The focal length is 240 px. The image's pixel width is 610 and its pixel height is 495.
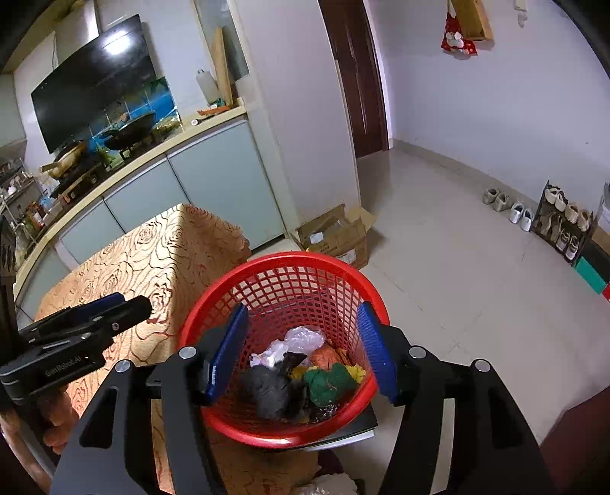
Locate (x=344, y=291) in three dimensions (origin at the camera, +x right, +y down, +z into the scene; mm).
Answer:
(45, 45, 252)

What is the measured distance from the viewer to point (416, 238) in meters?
1.142

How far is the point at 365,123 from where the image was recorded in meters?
1.811

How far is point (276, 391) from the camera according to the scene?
0.211 meters

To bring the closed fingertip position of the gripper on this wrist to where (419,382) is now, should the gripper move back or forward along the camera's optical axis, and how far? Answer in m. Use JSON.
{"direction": "back", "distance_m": 0.068}

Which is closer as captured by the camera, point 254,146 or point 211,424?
point 211,424

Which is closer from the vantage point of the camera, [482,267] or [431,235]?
[482,267]

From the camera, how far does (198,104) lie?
115.4cm

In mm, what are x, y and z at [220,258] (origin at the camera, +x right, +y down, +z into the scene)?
(-201, 21, 551)

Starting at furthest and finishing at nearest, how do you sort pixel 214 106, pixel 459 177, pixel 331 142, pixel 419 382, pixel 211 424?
pixel 459 177 → pixel 214 106 → pixel 331 142 → pixel 211 424 → pixel 419 382

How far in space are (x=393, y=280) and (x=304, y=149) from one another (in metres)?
0.671

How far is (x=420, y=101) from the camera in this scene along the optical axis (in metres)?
1.443

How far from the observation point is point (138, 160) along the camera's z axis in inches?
29.60

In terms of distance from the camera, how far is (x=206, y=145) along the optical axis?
0.871m

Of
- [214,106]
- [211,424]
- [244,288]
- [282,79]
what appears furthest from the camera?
[214,106]

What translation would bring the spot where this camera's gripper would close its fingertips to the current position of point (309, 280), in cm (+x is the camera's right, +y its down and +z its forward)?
(0.7, 0.0, 15.0)

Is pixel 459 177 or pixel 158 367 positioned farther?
pixel 459 177

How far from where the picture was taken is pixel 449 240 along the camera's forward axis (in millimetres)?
1067

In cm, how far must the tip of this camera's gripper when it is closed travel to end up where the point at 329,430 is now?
9.1

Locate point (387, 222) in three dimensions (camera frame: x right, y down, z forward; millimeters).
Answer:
(480, -161, 1279)

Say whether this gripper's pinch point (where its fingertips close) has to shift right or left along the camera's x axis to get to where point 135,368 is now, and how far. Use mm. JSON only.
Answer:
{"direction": "left", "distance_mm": 63}

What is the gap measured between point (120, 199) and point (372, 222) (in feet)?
3.657

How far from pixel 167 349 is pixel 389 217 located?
51.69 inches

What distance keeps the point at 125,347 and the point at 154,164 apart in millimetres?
863

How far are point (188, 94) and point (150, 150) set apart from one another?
25.04 inches

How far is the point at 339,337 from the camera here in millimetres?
303

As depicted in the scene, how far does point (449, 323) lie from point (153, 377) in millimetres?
983
